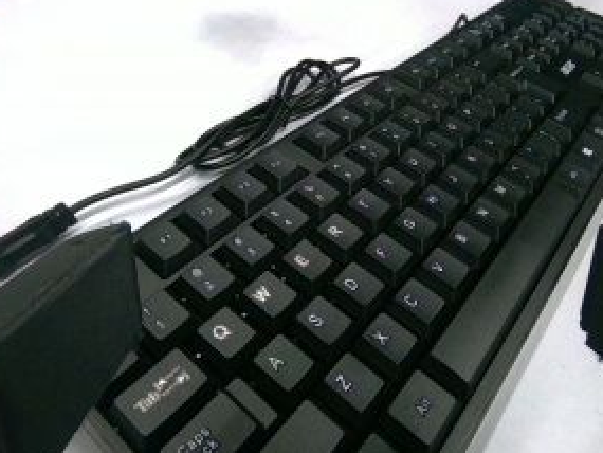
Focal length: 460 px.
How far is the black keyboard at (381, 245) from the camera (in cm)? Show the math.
Real size: about 12.8 cm
Opposite edges: (235, 167), (532, 327)
Apparent size = sqrt((532 - 235)^2 + (327 - 167)^2) = 337 px
Distance = focal length * real size / apparent size = 460 * 12.8 / 337 = 17.5 cm
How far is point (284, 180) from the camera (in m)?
0.189
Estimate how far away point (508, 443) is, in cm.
14.4
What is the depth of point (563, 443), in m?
0.145
